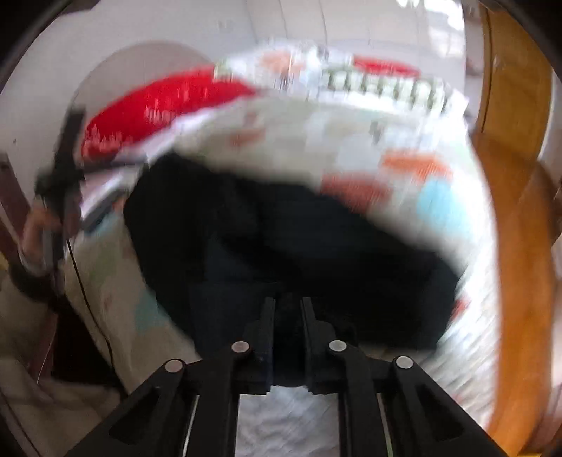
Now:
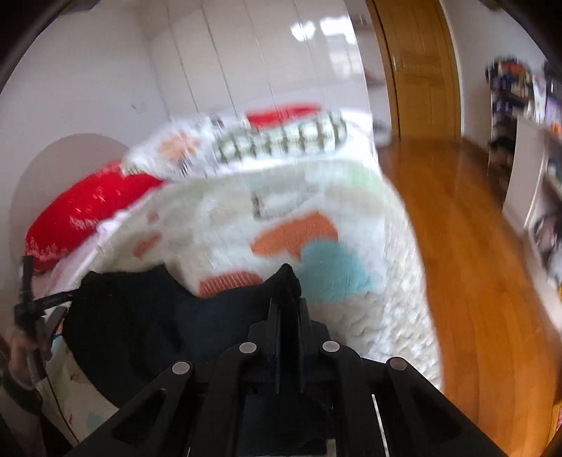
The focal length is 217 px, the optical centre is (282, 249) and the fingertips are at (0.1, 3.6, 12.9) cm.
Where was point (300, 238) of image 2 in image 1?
[424, 168]
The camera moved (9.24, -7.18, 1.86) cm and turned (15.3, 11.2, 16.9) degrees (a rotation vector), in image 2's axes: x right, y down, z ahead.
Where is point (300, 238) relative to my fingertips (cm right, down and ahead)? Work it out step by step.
In image 1: (424, 168)
Lens distortion: too large to triangulate
Depth ≈ 28.2 cm
Right of the camera = (x - centre x) · depth / focal length = (300 - 282) · 28.2 / 217 = 2.3 cm
Down from the camera = (y - centre y) · depth / focal length = (238 - 249) · 28.2 / 217 = -1.4 cm
From the fingertips = (right, down, depth) - fingertips = (2.3, -1.4, 28.2) - (0.1, 3.6, 12.9) = (2.2, -5.0, 15.3) cm
Would the fingertips close on that exact spot? no
